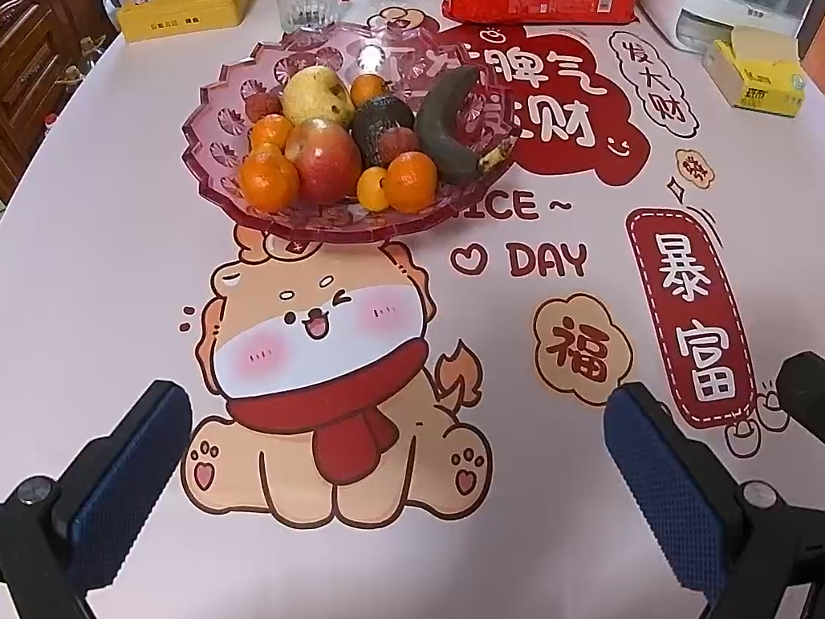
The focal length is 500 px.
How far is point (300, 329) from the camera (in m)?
0.353
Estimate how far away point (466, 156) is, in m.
0.358
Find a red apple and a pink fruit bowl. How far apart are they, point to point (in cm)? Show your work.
Red apple: pixel (321, 149), depth ≈ 36.9 cm
Pink fruit bowl: pixel (405, 59), depth ≈ 46.6 cm
Difference across the image ≈ 13.1 cm
Depth difference = 46.6 − 36.9 = 9.7 cm
Straight-line distance = √(difference across the image² + depth difference²) = √(13.1² + 9.7²) = 16.3 cm
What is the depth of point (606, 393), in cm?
32.3
